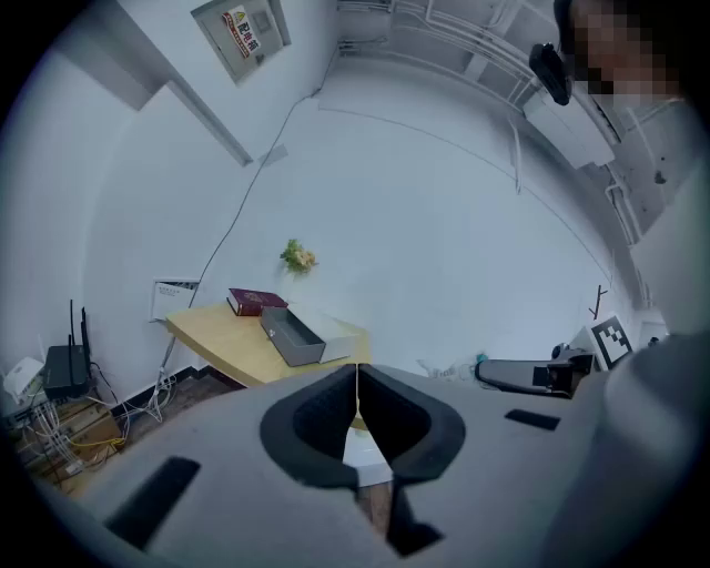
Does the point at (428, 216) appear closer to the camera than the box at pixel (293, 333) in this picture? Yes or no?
no
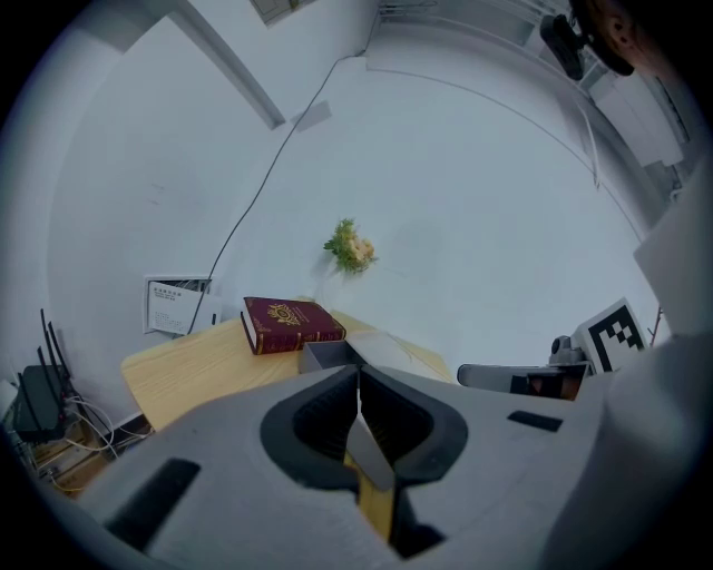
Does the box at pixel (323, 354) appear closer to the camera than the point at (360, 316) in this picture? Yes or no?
yes
